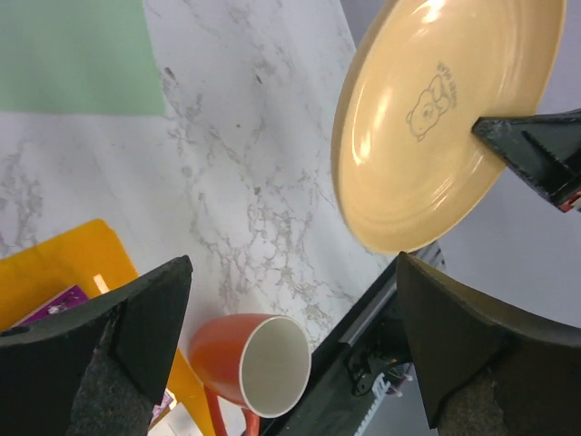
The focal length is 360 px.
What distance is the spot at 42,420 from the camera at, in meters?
0.066 meters
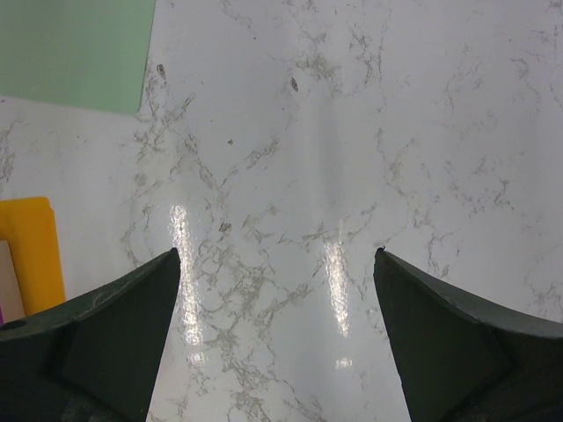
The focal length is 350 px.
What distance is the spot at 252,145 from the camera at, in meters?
0.327 meters
